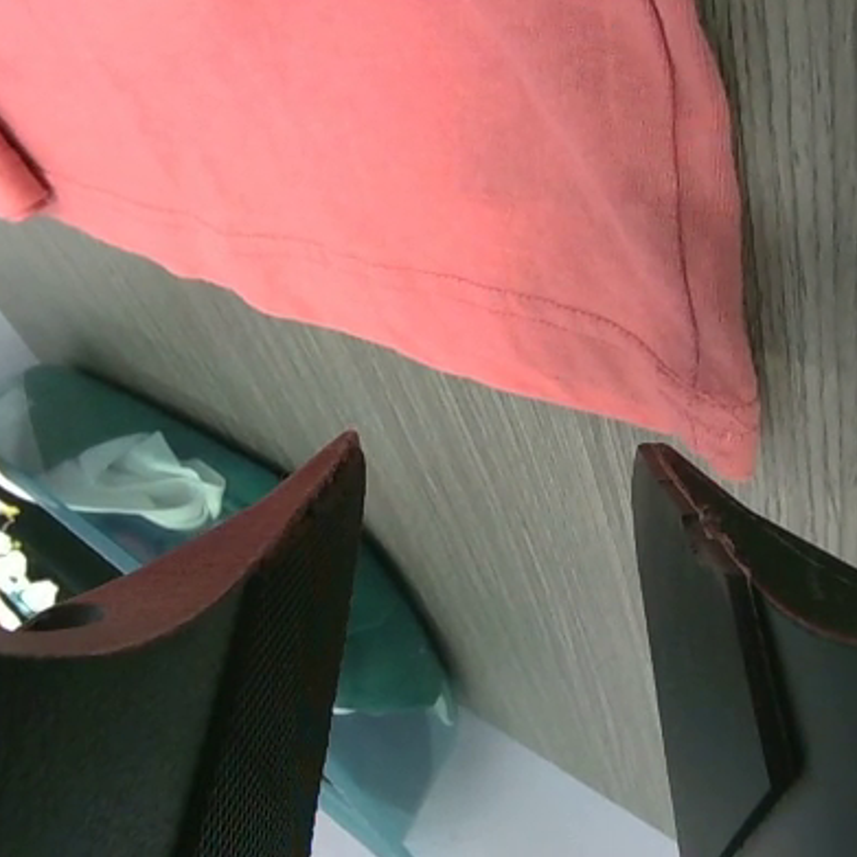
fingertips—the salmon t-shirt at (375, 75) distance? 7.9 centimetres
